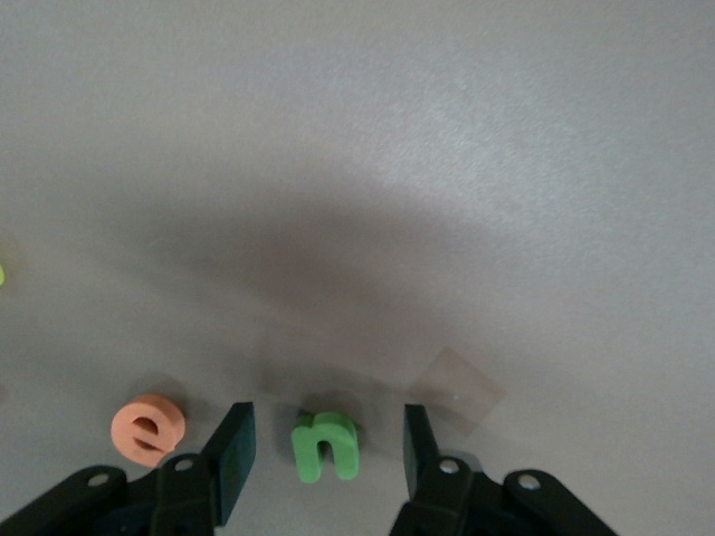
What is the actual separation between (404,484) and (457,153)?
0.419ft

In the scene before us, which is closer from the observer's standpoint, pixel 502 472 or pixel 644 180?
pixel 644 180

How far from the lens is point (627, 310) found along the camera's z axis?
15.5 centimetres

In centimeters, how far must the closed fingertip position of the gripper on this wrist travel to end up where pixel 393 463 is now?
2.9

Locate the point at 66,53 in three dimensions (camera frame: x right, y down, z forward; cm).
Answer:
(-10.2, -7.5, 14.9)

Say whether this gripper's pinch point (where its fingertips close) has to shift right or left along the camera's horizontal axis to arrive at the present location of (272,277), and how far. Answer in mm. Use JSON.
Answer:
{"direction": "left", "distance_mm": 22}

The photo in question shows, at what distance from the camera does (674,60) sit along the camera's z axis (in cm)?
14.0

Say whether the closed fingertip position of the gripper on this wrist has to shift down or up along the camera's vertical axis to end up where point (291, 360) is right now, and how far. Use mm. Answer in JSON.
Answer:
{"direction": "up", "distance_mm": 26}

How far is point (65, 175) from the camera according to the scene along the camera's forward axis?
15.6 cm

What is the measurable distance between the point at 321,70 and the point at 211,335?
10.4 centimetres

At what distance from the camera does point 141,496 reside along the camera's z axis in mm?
109

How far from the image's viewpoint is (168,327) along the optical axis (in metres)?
0.164

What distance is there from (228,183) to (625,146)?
0.138 m

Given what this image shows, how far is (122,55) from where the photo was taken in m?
0.148

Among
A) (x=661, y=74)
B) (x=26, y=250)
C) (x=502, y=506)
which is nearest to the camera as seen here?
(x=502, y=506)

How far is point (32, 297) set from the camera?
0.165 m

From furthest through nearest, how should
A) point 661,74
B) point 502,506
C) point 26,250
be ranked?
point 26,250
point 661,74
point 502,506

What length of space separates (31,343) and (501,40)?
20.6 cm

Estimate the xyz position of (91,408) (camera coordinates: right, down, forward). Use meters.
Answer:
(-0.108, 0.055, 0.172)

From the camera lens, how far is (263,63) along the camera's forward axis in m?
0.146

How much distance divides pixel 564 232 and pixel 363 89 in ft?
0.281

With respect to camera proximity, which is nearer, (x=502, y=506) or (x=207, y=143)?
(x=502, y=506)

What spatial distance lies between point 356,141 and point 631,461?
159 millimetres

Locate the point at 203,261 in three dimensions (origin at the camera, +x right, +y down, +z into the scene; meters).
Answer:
(-0.058, -0.003, 0.159)

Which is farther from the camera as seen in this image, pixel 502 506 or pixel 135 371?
pixel 135 371

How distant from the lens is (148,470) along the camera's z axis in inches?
6.97

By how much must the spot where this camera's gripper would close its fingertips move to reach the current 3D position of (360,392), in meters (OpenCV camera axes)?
(0.011, -0.013, 0.001)
